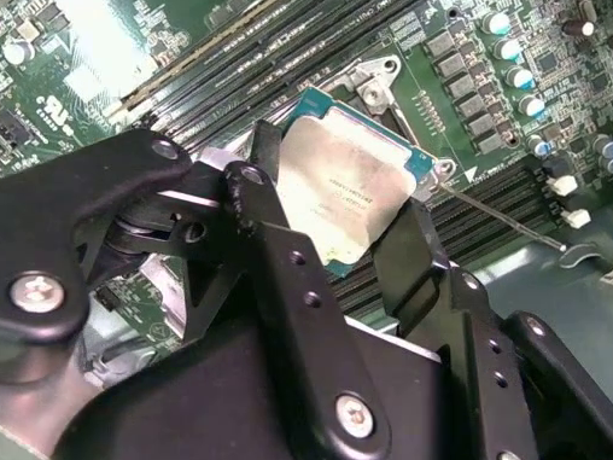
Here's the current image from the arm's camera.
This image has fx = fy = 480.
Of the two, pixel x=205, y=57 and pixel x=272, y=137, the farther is pixel x=205, y=57.
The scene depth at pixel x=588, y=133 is 221 mm.
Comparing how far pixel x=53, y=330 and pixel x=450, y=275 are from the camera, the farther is pixel x=450, y=275.
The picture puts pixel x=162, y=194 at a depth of 100 mm.
